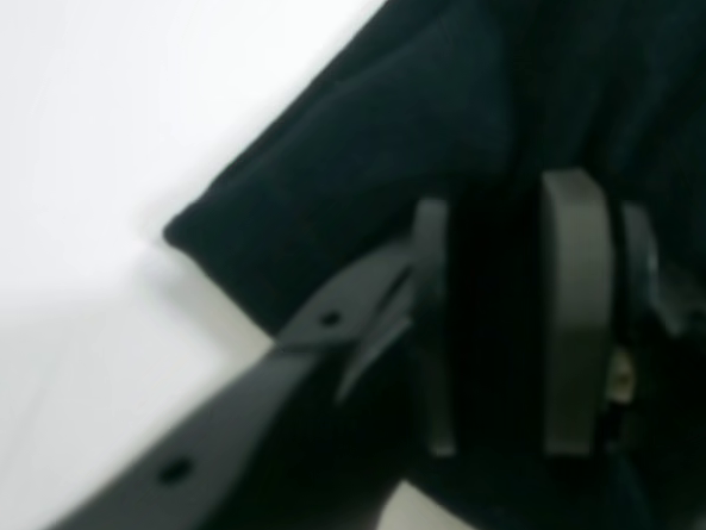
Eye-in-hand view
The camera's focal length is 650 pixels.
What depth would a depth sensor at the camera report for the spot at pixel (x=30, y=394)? 0.120 m
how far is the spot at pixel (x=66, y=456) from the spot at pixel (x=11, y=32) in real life 0.067 m
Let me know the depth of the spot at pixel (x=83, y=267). 0.118 m
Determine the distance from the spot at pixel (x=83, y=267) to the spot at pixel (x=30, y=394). 0.022 m
